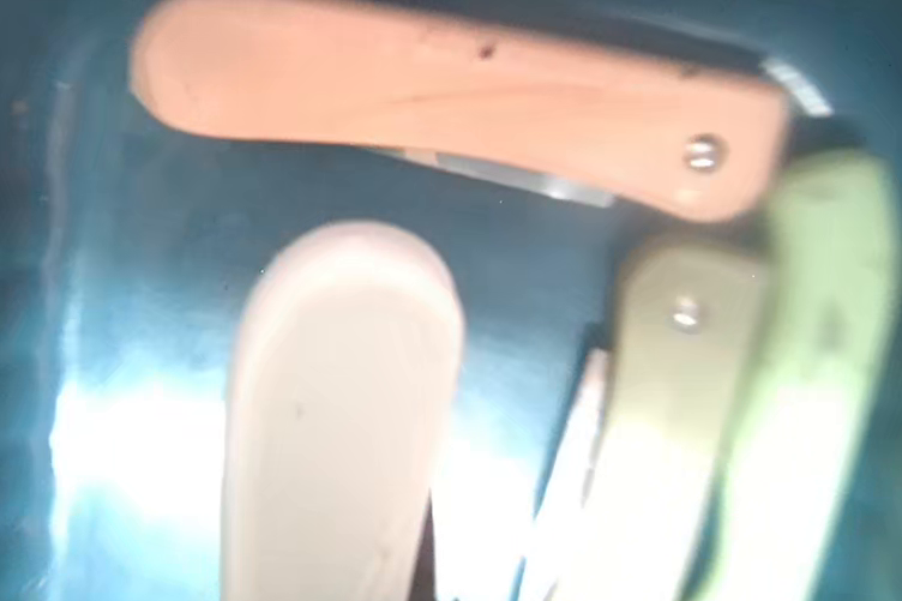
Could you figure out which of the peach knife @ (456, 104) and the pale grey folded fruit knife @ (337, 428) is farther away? peach knife
